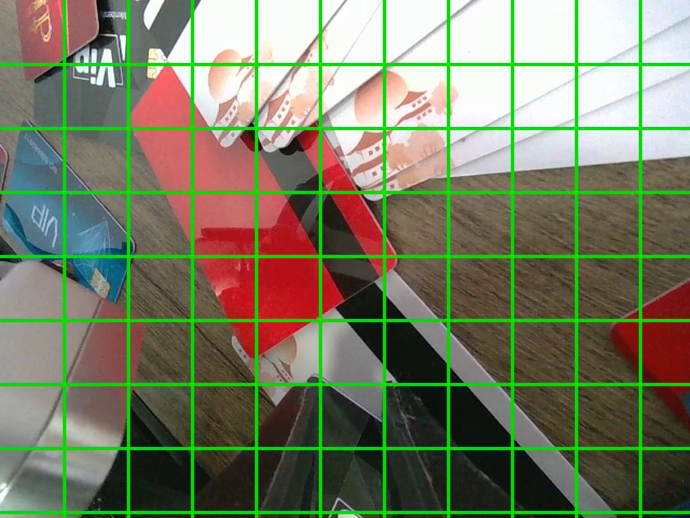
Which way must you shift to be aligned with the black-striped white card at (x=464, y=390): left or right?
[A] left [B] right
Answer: [B] right
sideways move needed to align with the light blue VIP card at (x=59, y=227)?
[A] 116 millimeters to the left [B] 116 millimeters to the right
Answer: [A] 116 millimeters to the left
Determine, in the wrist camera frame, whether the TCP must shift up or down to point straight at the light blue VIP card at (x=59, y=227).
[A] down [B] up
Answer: [B] up
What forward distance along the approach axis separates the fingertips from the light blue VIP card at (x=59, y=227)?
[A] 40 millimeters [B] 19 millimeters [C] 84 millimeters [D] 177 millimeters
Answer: [C] 84 millimeters
